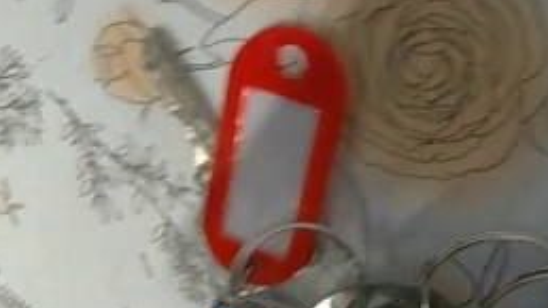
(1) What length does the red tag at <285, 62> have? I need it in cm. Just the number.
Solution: 3.9
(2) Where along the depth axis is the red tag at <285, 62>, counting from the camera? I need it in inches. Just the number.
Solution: 5.5
